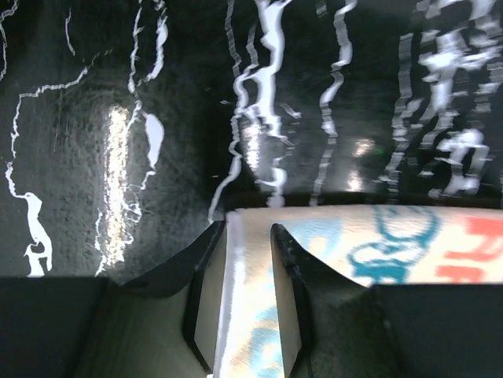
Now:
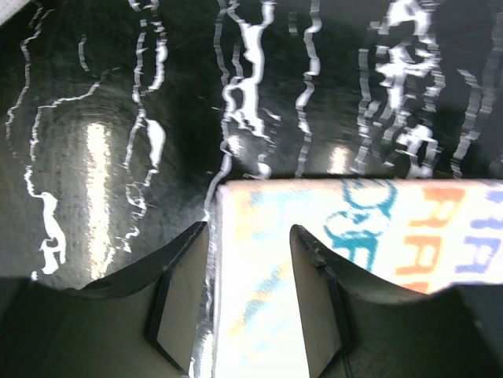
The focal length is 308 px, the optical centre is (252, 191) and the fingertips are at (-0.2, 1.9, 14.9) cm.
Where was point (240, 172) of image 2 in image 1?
[251, 178]
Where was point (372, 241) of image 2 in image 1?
[401, 270]
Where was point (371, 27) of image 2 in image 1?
[417, 10]
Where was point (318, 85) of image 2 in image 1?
[349, 77]
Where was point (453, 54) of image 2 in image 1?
out of view
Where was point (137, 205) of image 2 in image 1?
[133, 210]
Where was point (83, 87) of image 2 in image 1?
[70, 74]
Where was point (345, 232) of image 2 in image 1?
[371, 260]
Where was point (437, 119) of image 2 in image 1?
[491, 121]
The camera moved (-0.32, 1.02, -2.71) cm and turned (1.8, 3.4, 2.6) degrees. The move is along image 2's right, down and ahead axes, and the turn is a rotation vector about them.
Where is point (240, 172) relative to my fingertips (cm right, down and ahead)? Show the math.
Same point in image 1: (251, 178)
Lens distortion: small
With the camera's turn undone = (251, 178) rotated by (-1.8, -3.4, -2.6) degrees = (232, 188)
Shift in y = 188 − 172 = 16 px
Pixels from centre = 188 − 191 = -3 px
Depth = (focal length × move down − pixels from centre × move ahead) ÷ shift = (308 × 1.02 − (-3) × (-2.71)) ÷ 16 = (314.16 − 8.13) ÷ 16 = 306.03 ÷ 16 = 19.1 cm
Right of the camera = (x − centre x) × depth ÷ focal length = (240 − 252) × 19.1 ÷ 308 = -0.7 cm
Down from the camera = (y − centre y) × depth ÷ focal length = (172 − 191) × 19.1 ÷ 308 = -1.2 cm
From the fingertips = (right, down, depth) − fingertips = (-0.7, -1.2, 19.1) − (-0.2, 1.9, 14.9) = (-0.5, -3.1, 4.2) cm
Between the fingers? no
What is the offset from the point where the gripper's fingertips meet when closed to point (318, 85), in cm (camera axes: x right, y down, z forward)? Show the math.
Same point in image 1: (349, 77)
Lens distortion: small
With the camera's turn undone = (349, 77) rotated by (-1.8, -3.4, -2.6) degrees = (323, 86)
Shift in x = 323 − 318 = 5 px, too small to triangulate
Depth by eye ≈ 19.2 cm
Right of the camera = (x − centre x) × depth ÷ focal length = (318 − 252) × 19.2 ÷ 308 = 4.1 cm
Down from the camera = (y − centre y) × depth ÷ focal length = (85 − 191) × 19.2 ÷ 308 = -6.6 cm
From the fingertips = (right, down, depth) − fingertips = (4.1, -6.6, 19.2) − (-0.2, 1.9, 14.9) = (4.3, -8.5, 4.3) cm
Between the fingers? no
